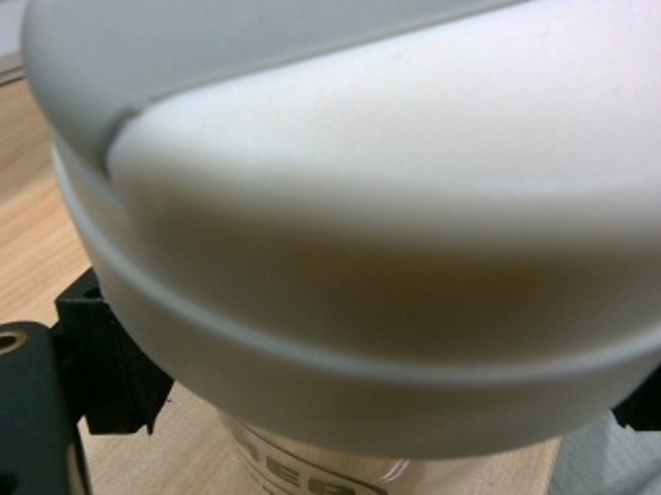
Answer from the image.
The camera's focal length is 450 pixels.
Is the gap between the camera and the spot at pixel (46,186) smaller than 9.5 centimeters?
No
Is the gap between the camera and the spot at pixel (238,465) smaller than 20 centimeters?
Yes
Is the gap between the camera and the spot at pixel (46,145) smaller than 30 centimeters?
Yes
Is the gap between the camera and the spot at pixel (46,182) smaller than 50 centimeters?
Yes
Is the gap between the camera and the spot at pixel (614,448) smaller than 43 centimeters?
Yes
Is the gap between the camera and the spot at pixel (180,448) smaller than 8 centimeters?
No
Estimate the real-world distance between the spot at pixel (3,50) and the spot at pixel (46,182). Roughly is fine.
11 centimeters
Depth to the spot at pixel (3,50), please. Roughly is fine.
25 centimeters
